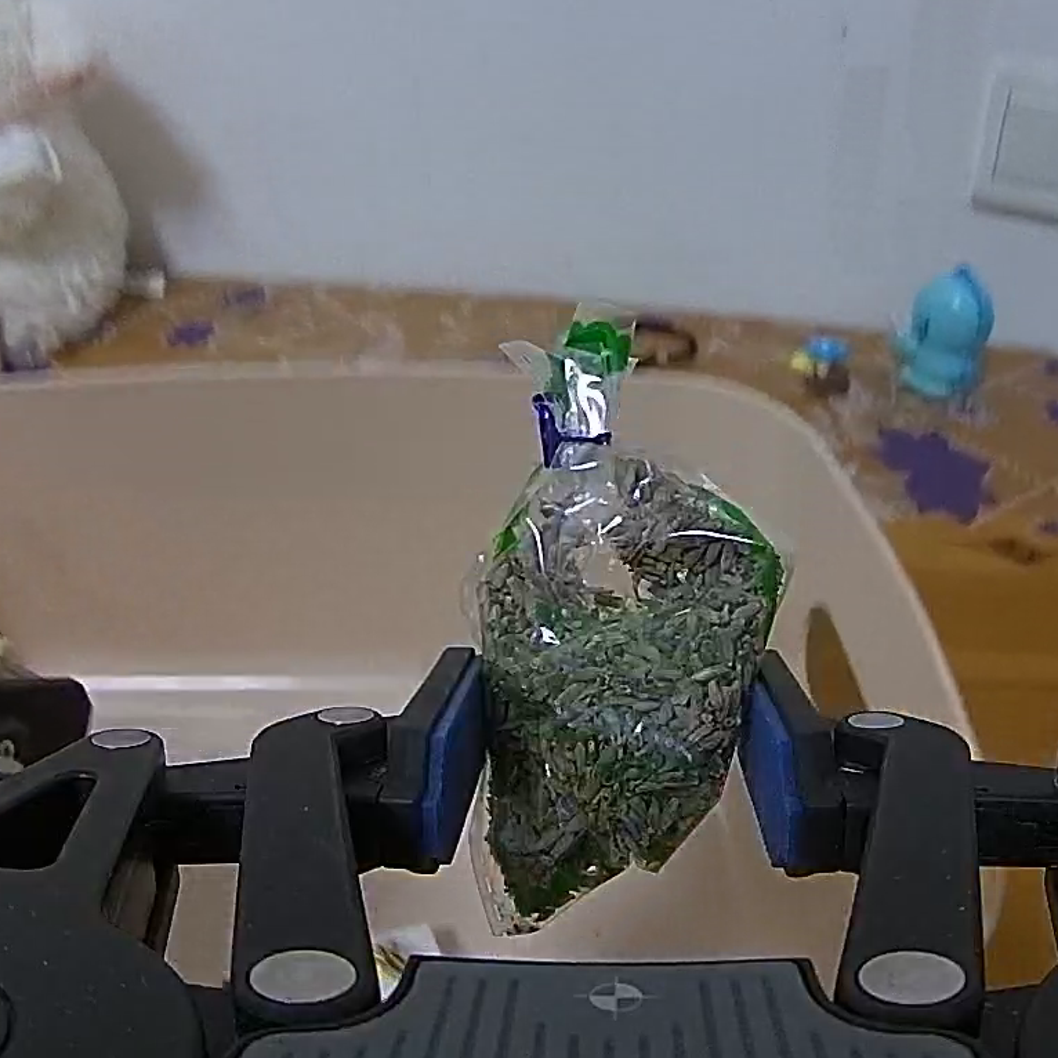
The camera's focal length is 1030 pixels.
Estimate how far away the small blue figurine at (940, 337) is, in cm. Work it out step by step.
Physical span ≈ 7.6 cm
Endpoints: (924, 397), (960, 265)
Span in the image = √((960 − 924)² + (397 − 265)²) = 137 px
Depth = focal length × physical span ÷ span in the image = 1030 × 7.6 ÷ 137 = 57.1 cm
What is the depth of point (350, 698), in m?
0.335
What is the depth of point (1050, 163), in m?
0.558
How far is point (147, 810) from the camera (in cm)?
7.8
